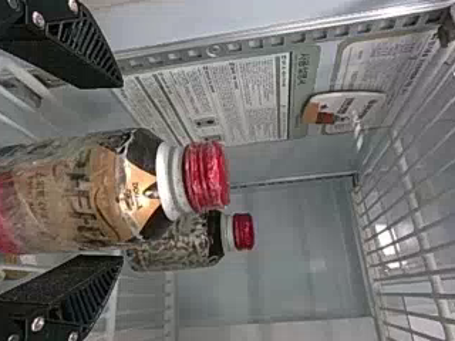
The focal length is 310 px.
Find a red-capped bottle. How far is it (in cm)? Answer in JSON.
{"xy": [211, 235], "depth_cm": 29.8}
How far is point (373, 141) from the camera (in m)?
0.345
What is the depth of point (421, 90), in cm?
23.4
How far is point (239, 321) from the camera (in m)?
0.428
